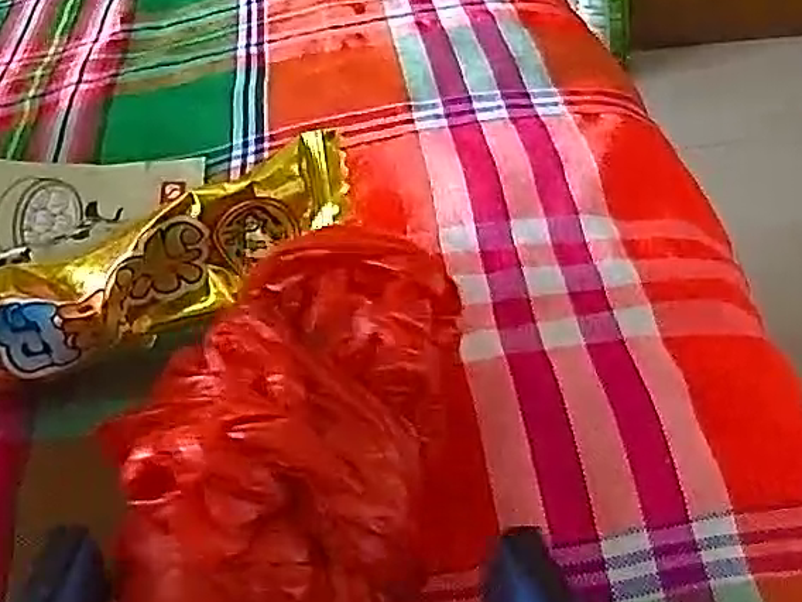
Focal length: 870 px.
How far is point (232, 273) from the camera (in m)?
0.167
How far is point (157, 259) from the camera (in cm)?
16.6
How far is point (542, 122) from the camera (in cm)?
22.3
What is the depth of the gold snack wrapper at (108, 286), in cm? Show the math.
Actual span: about 2.1 cm
Edges: (92, 249), (134, 343)
Span in the image = sqrt((134 - 92)^2 + (343 - 249)^2) = 103 px
Depth = focal length * actual span / span in the image = 870 * 2.1 / 103 = 17.7 cm
